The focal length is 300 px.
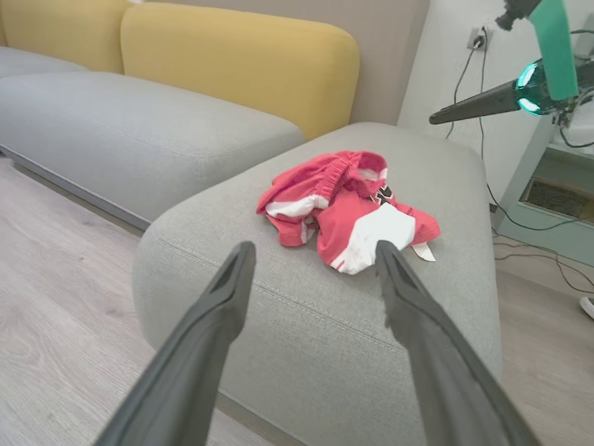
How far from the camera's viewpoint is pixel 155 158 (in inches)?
31.14

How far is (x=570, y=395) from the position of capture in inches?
25.92

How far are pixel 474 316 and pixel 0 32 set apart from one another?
117.66 inches

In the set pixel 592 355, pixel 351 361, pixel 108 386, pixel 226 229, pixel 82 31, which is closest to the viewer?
pixel 351 361

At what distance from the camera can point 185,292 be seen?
45.3 cm

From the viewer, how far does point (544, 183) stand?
1213 millimetres

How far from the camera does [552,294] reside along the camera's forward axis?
0.97 meters

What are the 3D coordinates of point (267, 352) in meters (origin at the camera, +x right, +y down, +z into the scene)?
(-0.038, 0.171, 0.407)

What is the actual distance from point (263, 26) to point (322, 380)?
1.22 metres

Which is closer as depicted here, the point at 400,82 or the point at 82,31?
the point at 400,82

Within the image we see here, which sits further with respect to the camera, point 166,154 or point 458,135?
point 458,135

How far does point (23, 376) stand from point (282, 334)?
1.864 ft

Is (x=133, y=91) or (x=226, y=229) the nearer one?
(x=226, y=229)

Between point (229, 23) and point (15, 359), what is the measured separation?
124.7cm

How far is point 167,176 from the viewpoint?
77.9cm

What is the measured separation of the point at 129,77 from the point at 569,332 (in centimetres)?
188.3

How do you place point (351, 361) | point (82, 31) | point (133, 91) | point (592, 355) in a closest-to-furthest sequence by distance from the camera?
point (351, 361), point (592, 355), point (133, 91), point (82, 31)

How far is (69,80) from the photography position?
115.0cm

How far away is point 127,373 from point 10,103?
1.09 meters

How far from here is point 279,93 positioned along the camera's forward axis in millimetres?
1156

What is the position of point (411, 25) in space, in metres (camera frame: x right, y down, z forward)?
(0.435, -0.753, 1.082)

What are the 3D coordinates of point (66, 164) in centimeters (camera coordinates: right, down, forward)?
(-74.1, -18.9, 100.9)

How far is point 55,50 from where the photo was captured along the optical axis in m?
1.76
